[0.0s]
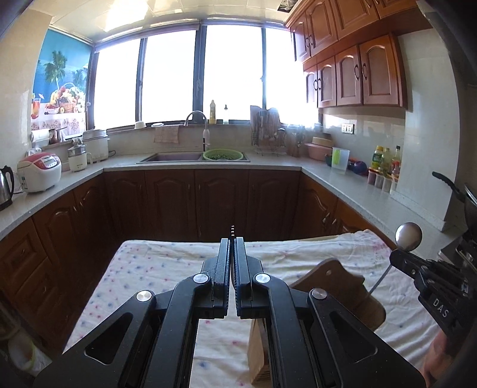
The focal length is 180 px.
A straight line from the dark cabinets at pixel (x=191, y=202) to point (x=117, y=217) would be 2.1 ft long.
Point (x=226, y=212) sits 4.1 ft from the camera.
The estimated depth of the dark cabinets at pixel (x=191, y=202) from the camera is 4.0 ft.
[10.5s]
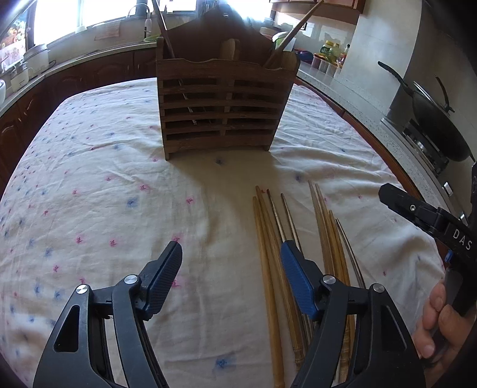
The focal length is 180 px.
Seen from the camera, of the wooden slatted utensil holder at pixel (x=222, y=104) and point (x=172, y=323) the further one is the wooden slatted utensil holder at pixel (x=222, y=104).
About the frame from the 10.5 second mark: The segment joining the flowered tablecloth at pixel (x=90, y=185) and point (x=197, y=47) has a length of 0.6 ft.
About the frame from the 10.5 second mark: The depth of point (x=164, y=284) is 0.3 ft.
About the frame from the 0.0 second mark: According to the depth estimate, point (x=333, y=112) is 4.9 ft from the camera.
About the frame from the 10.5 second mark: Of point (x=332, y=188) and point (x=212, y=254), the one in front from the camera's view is point (x=212, y=254).
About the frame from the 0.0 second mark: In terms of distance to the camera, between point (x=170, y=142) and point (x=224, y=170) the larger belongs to point (x=170, y=142).
